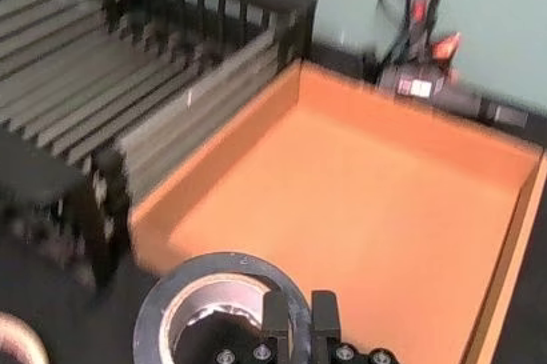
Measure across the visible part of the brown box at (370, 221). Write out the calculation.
True size ≈ 20.1 cm
Endpoints: (206, 141), (511, 290)
Size in the image = √((511 - 206)² + (290 - 141)²) = 339 px
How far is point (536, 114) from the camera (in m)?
0.459
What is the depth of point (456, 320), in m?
0.302
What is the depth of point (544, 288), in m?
0.323
